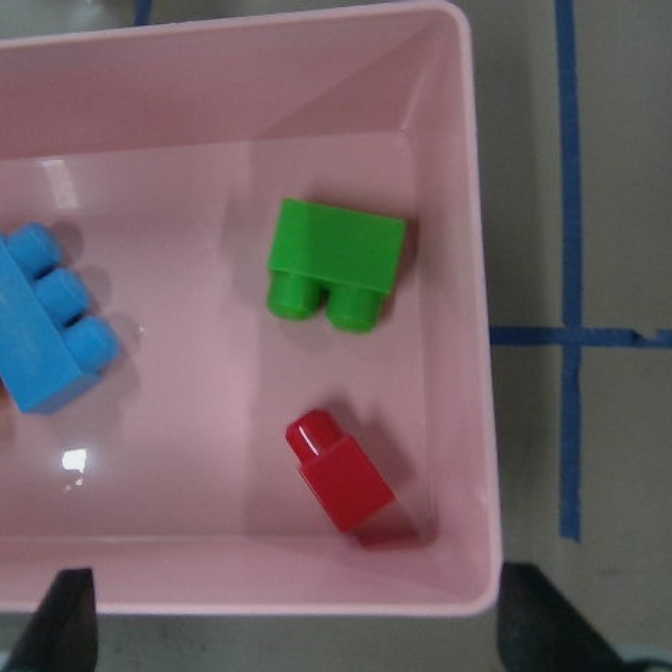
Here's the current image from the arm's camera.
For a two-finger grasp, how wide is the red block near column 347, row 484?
30mm
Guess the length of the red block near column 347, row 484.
58mm
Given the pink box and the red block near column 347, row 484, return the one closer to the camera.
The red block
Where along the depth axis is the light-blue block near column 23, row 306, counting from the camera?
347mm
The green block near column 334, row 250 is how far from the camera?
330mm
